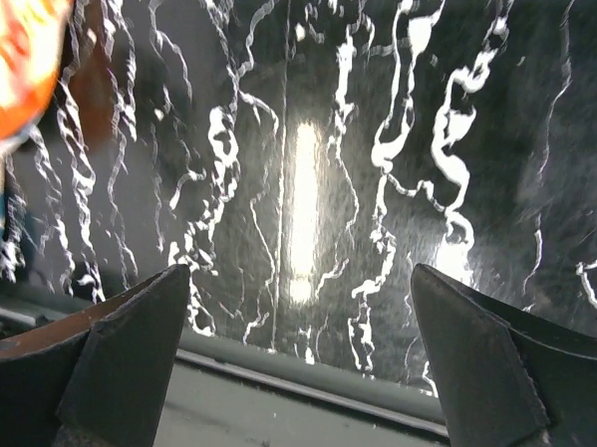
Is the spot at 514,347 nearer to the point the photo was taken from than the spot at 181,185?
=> Yes.
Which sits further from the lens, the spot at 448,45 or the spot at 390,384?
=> spot at 390,384
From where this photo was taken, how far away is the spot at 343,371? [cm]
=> 32.2
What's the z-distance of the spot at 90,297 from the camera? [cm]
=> 41.1
